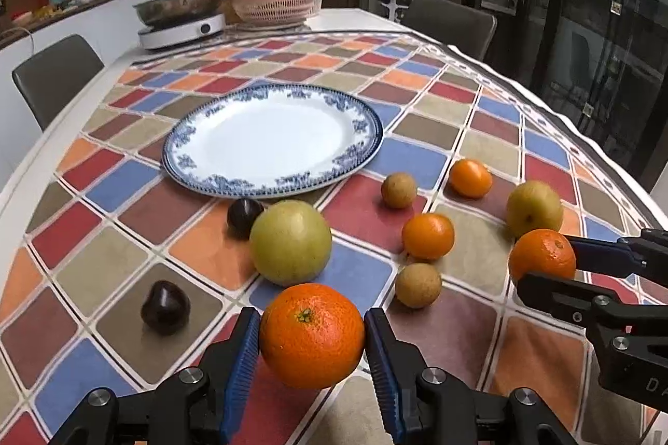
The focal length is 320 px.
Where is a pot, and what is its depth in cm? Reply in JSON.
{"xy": [183, 19], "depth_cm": 62.5}
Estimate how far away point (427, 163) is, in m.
0.277
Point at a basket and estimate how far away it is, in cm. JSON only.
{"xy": [277, 5], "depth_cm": 62.7}
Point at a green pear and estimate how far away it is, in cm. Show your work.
Pixel: (291, 242)
Opposite edges: (249, 252), (331, 233)
Apparent size = sqrt((331 - 249)**2 + (252 - 233)**2) = 84 px
True size ~ 4.8 cm
Distance from the camera = focal length * true size / apparent size = 320 * 4.8 / 84 = 18.3 cm
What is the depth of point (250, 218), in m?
0.209
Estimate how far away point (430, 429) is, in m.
0.061
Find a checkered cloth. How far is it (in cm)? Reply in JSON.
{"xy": [482, 132], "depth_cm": 32.4}
